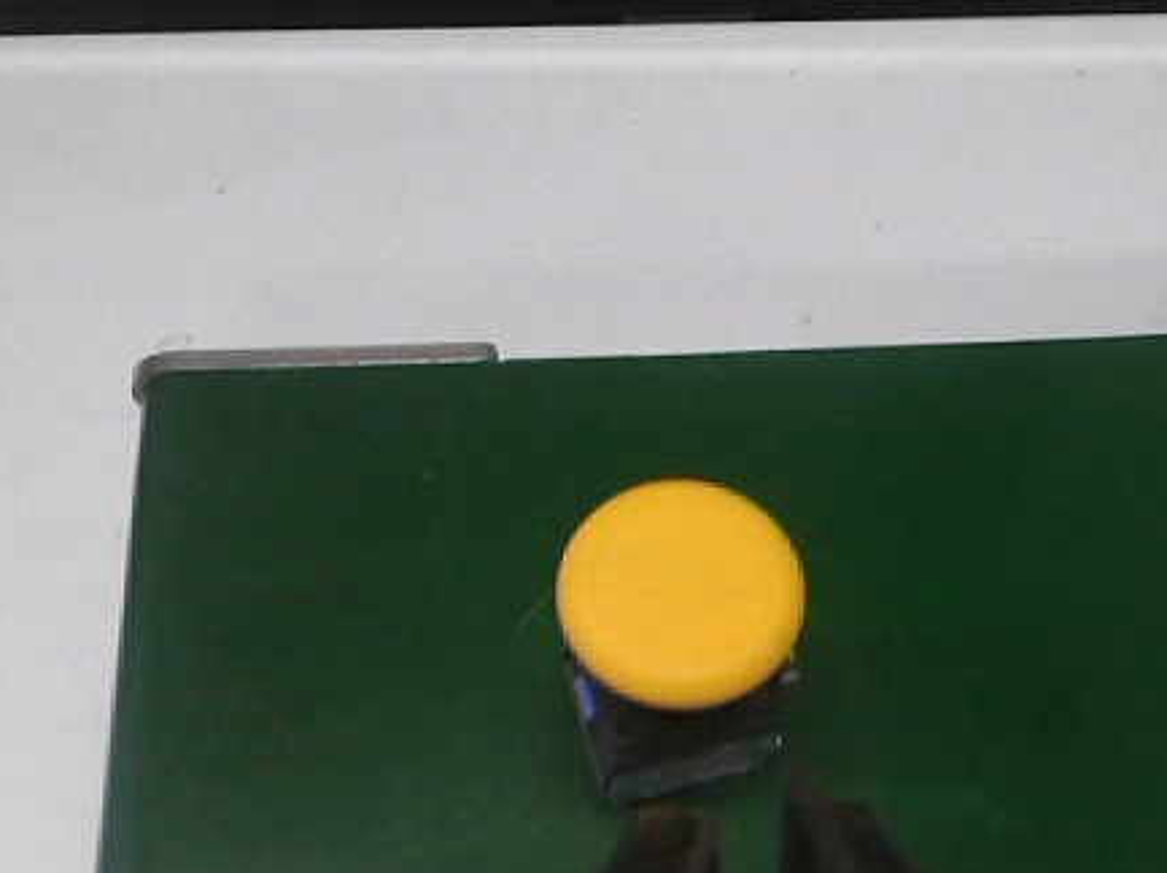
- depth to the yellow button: 223 millimetres
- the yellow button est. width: 42 millimetres
